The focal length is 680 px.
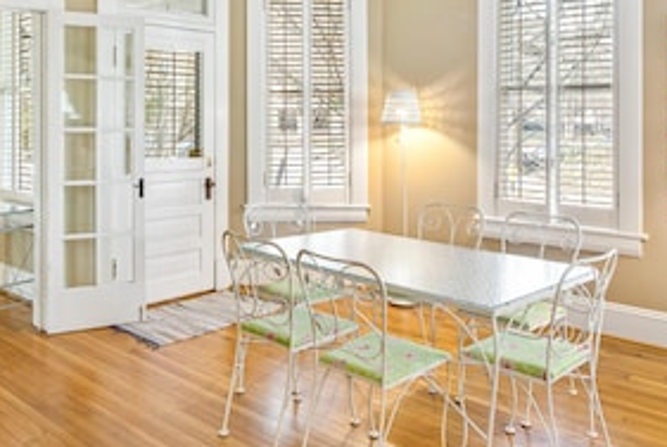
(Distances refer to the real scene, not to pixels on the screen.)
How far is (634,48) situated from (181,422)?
3.31 meters

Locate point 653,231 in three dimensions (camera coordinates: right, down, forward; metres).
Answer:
(1.98, 0.03, 4.15)

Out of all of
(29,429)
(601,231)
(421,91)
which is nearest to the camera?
(29,429)

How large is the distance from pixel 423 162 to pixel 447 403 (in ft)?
7.97

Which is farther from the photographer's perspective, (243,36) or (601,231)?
(243,36)

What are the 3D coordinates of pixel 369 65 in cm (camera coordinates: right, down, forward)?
(29, -129, 532)

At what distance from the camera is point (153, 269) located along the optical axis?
5.17 metres

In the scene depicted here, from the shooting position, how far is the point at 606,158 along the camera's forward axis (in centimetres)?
424

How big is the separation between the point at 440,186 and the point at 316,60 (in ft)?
4.61

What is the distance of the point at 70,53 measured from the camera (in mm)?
4437

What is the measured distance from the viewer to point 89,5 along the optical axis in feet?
14.9

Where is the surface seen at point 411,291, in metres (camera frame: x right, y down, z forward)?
(0.32, 0.25, 2.78)

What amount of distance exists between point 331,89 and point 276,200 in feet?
3.28

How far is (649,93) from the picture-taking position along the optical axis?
13.2 ft

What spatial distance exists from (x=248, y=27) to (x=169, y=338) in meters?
2.44

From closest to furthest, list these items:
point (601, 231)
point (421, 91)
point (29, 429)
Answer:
point (29, 429), point (601, 231), point (421, 91)

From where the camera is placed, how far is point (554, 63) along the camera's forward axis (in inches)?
172

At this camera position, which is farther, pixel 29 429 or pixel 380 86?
pixel 380 86

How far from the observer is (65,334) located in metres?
4.62

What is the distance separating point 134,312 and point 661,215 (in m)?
3.51

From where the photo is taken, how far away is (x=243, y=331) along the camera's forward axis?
3.30 metres

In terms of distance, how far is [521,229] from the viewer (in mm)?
4594

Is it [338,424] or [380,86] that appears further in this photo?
[380,86]
